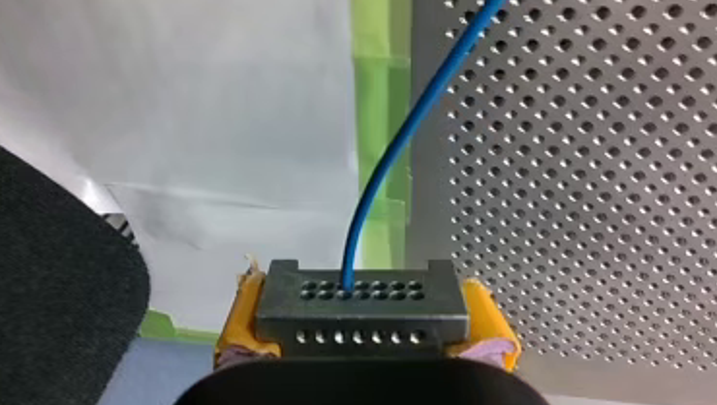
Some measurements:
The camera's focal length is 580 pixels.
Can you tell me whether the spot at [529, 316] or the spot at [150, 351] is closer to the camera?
spot at [529, 316]
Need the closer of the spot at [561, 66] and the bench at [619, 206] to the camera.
spot at [561, 66]
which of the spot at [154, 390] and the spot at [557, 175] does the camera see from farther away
spot at [154, 390]
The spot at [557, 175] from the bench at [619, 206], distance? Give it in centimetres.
5.7
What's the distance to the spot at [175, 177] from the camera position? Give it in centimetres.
55.3
